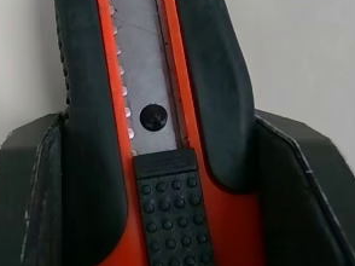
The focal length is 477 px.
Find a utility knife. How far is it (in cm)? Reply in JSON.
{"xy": [130, 23], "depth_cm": 9.1}
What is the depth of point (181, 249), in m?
0.079
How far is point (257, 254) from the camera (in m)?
0.079
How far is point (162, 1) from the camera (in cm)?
9.1
